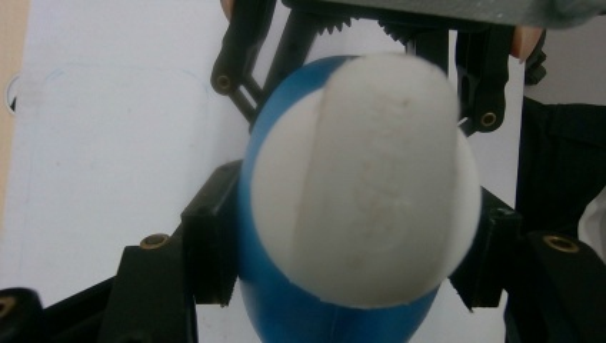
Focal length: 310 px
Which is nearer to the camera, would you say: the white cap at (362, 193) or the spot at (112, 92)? the white cap at (362, 193)
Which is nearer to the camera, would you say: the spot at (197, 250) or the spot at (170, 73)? the spot at (197, 250)
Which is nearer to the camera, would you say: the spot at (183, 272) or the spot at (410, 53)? the spot at (183, 272)
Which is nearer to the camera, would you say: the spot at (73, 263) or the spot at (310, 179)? the spot at (310, 179)
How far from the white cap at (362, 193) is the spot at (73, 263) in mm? 359 mm
